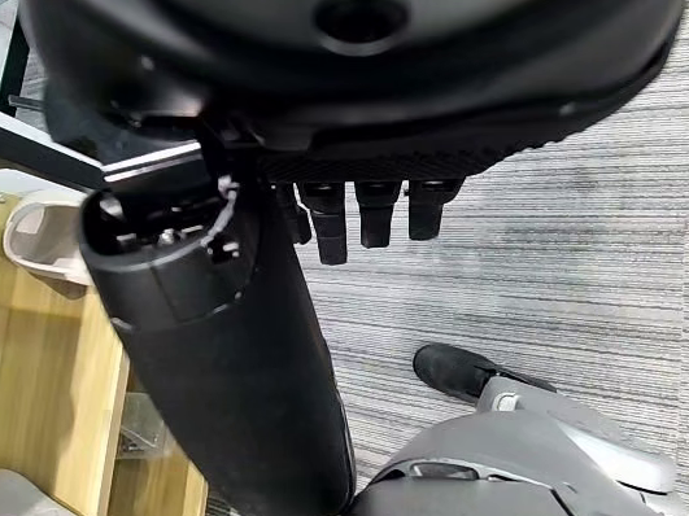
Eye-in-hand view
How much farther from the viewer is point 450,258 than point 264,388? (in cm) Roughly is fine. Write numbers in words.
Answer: Fifty-three centimetres
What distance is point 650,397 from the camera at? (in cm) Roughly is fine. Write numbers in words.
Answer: Fifty centimetres
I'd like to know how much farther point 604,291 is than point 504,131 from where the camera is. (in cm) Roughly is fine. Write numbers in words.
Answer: Forty-seven centimetres
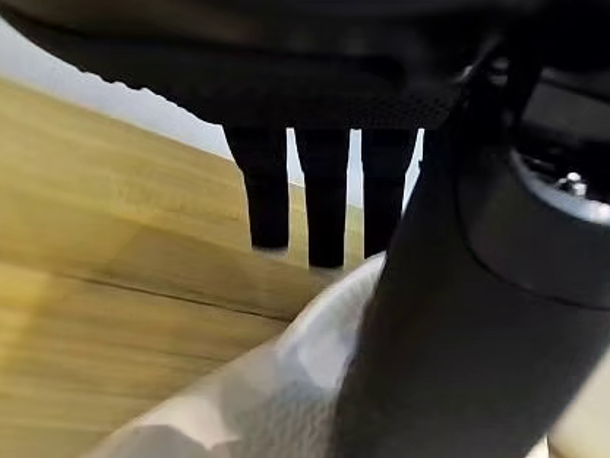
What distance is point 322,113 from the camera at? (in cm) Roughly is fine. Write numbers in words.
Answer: Seven centimetres
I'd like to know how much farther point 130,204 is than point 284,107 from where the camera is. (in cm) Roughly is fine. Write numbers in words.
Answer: Fourteen centimetres
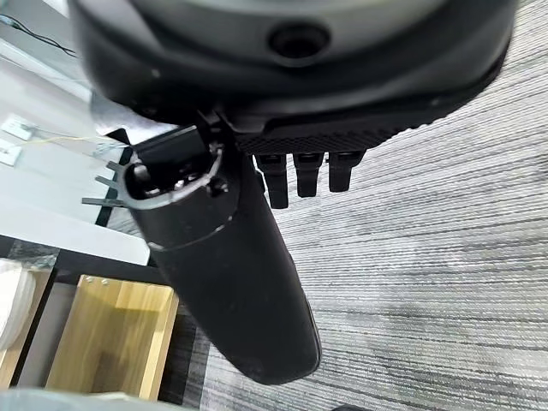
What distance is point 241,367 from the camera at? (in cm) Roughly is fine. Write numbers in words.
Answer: Ten centimetres
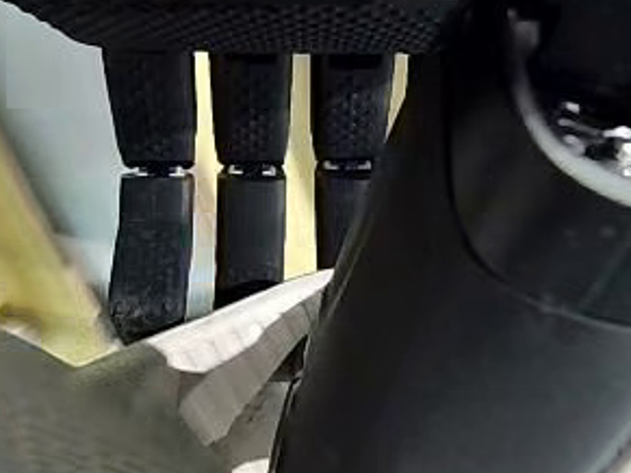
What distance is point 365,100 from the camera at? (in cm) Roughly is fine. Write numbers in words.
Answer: Fourteen centimetres
